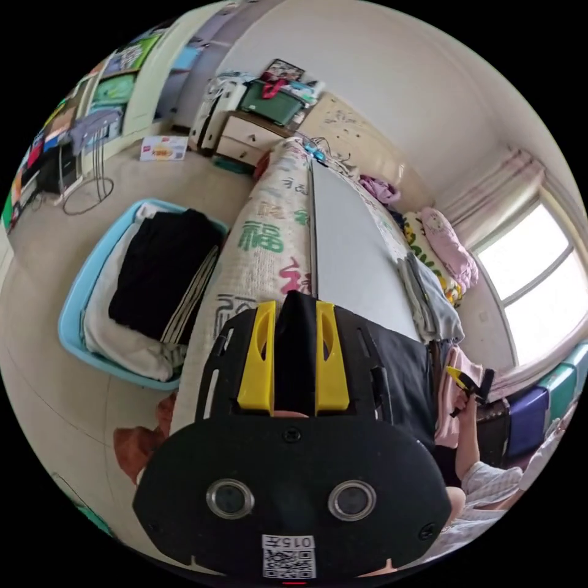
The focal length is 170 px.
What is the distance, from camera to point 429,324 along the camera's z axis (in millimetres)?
574

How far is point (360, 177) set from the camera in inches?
64.19

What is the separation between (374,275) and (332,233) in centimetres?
20.3

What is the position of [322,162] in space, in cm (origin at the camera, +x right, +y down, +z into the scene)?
(21.6, -114.3, 116.1)

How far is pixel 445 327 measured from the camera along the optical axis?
57.2 centimetres

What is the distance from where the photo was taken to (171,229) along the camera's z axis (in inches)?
16.75

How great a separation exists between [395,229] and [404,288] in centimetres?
102.8

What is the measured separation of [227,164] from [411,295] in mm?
1786

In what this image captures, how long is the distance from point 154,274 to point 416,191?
9.624ft

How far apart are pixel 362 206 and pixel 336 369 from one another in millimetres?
1238

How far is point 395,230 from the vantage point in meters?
1.381

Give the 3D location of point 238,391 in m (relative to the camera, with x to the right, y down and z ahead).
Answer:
(-0.025, 0.039, 0.065)

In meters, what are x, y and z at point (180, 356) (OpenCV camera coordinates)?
(-0.334, 0.165, 0.415)

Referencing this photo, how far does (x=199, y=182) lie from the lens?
102.5cm

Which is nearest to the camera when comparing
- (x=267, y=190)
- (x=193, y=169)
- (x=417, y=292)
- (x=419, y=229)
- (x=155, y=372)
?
(x=155, y=372)

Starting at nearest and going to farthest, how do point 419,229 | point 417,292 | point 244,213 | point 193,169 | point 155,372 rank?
point 155,372 → point 244,213 → point 417,292 → point 193,169 → point 419,229

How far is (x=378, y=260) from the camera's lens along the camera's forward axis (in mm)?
642

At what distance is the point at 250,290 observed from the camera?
0.912 feet

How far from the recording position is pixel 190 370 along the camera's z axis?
19.6cm

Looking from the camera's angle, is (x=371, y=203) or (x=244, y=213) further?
(x=371, y=203)

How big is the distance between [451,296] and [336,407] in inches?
71.19

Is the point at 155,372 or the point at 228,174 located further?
the point at 228,174

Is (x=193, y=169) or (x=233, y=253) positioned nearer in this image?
(x=233, y=253)
